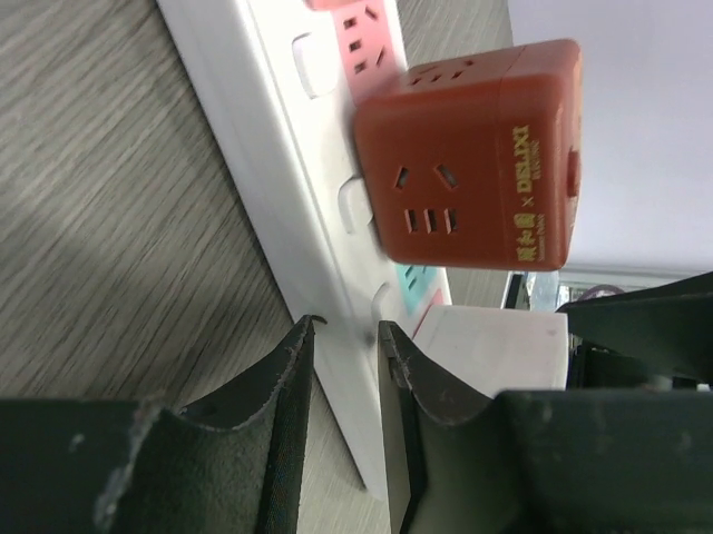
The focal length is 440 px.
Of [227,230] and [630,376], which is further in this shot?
[630,376]

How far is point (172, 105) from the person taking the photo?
115mm

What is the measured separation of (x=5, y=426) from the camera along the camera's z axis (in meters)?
0.032

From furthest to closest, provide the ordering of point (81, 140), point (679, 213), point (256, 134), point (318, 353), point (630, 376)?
point (679, 213), point (630, 376), point (318, 353), point (256, 134), point (81, 140)

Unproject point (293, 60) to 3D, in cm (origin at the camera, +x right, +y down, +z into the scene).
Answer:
(-1.7, -5.4, 11.2)

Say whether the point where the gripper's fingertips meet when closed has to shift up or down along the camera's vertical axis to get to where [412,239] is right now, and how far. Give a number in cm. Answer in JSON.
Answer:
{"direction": "up", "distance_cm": 2.8}

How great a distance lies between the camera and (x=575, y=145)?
0.123m

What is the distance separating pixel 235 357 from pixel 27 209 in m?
0.072

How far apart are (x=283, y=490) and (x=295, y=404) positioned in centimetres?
2.0

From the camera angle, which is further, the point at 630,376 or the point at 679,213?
the point at 679,213

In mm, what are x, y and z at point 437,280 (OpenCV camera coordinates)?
(36, 5, 198)

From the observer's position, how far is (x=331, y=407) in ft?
0.620

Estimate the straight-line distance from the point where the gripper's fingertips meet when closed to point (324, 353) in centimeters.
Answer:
1.8

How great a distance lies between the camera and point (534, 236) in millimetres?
122

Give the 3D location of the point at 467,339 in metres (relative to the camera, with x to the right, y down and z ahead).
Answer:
(0.043, 0.028, 0.171)

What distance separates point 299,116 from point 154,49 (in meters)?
0.040

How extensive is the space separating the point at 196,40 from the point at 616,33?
0.480m

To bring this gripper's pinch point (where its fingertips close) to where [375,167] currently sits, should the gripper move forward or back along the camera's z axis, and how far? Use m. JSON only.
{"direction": "back", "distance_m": 0.018}

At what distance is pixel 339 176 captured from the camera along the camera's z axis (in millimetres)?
131

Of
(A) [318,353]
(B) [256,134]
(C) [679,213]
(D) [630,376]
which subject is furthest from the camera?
(C) [679,213]

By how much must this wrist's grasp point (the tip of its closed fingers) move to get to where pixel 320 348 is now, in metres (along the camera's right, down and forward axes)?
(-0.010, 0.011, 0.010)

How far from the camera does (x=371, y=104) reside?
4.99 inches

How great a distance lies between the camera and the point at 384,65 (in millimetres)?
149

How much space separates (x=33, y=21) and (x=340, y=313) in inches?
4.08

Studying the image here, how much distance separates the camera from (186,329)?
12.4 cm

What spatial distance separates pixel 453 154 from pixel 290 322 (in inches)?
3.32

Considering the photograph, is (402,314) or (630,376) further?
(630,376)
